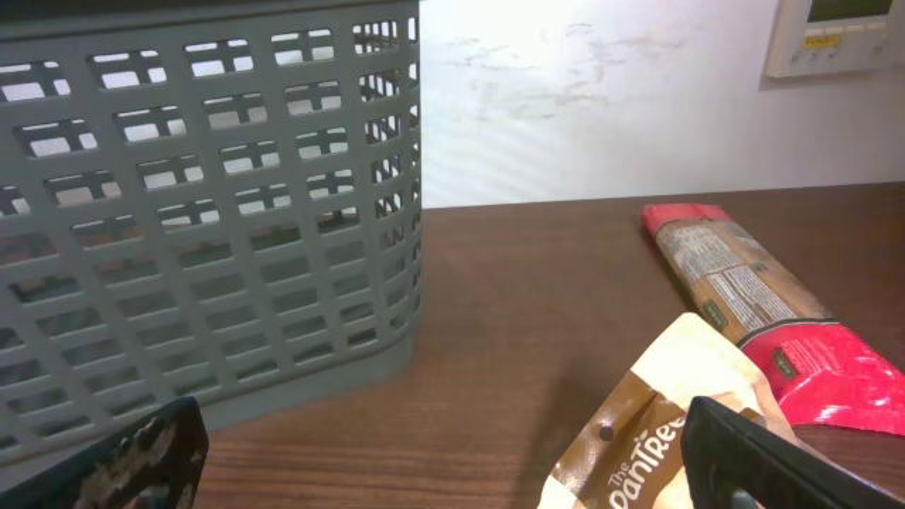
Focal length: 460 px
Moving the brown snack bag near 620,468 horizontally to reach the red-ended pasta packet near 837,383: right or left?
right
In the displayed image, does the brown snack bag near 620,468 lie down or up relative to the red-ended pasta packet near 837,383?
down
